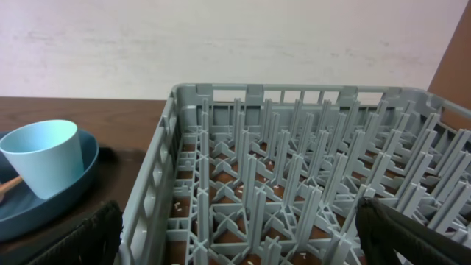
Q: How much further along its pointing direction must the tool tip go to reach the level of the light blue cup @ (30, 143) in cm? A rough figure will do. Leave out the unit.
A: 19
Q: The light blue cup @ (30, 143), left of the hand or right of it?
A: left
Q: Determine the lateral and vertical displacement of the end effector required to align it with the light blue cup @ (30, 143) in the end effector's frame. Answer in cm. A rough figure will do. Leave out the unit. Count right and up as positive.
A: (-26, -7)
